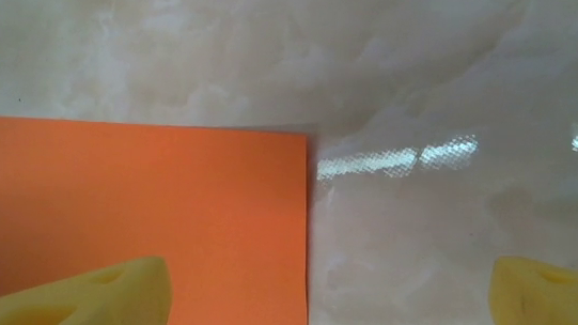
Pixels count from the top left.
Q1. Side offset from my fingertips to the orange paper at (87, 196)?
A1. It's 3.8in to the left.

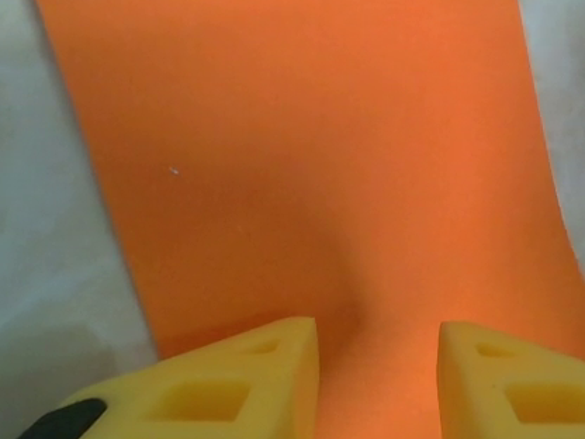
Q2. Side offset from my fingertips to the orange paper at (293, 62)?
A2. It's 0.6in to the left.

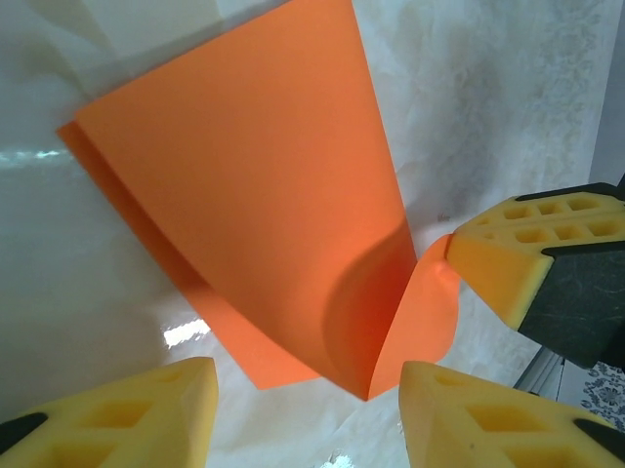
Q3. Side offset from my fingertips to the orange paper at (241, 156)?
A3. It's 0.7in to the left.

